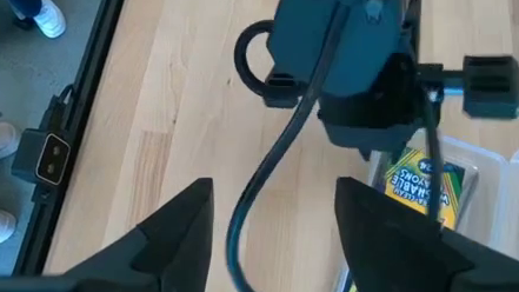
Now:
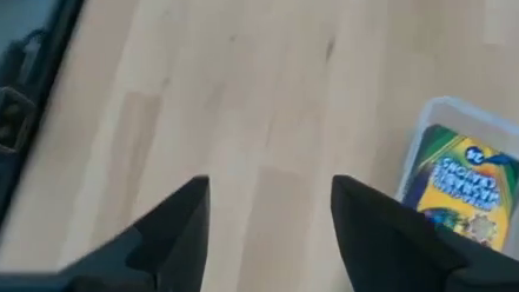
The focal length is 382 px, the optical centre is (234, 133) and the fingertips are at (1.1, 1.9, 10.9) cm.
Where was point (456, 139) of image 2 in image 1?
[410, 153]
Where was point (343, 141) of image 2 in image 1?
[321, 162]
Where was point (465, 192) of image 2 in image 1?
[419, 196]
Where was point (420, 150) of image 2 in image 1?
[381, 163]
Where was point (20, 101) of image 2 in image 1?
[60, 144]
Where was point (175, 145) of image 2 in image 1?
[184, 172]
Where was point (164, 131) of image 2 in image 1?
[174, 161]
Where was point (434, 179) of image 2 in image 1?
[394, 187]
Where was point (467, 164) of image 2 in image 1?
[420, 173]
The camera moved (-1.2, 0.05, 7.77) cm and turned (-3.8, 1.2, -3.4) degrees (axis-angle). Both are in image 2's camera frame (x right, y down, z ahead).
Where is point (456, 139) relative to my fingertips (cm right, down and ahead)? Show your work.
In image 1: (410, 153)
Lens distortion: small
Without the rotation = (410, 153) rotated by (3.8, -1.2, 3.4) degrees = (399, 138)
Disparity in x = 399 − 456 = -57 px
Pixels from centre = 399 − 234 = 165 px
Depth = (focal length × move right − pixels from centre × move ahead) / disparity = (382 × (-1.2) − 165 × 7.77) / (-57) = (-458.4 − 1282.05) / (-57) = -1740.45 / (-57) = 30.5 cm
Right of the camera ≈ 17.9 cm
Down from the camera ≈ 0.5 cm
Offset = (right, down, depth) − fingertips = (17.9, 0.5, 30.5) − (1.1, 1.9, 10.9) = (16.8, -1.4, 19.6) cm
If I closed now, would that point be between the fingertips? no
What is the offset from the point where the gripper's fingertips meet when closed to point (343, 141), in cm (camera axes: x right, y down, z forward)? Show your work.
In image 1: (321, 162)
Lens distortion: small
Without the rotation = (321, 162) rotated by (3.8, -1.2, 3.4) degrees = (311, 141)
Disparity in x = 311 − 343 = -32 px
Pixels from centre = 311 − 234 = 77 px
Depth = (focal length × move right − pixels from centre × move ahead) / disparity = (382 × (-1.2) − 77 × 7.77) / (-32) = (-458.4 − 598.29) / (-32) = -1056.69 / (-32) = 33.0 cm
Right of the camera = (x − centre x) × depth / focal length = (343 − 234) × 33.0 / 382 = 9.4 cm
Down from the camera = (y − centre y) × depth / focal length = (141 − 133) × 33.0 / 382 = 0.7 cm
Offset = (right, down, depth) − fingertips = (9.4, 0.7, 33.0) − (1.1, 1.9, 10.9) = (8.3, -1.2, 22.1) cm
If I closed now, would that point be between the fingertips? no
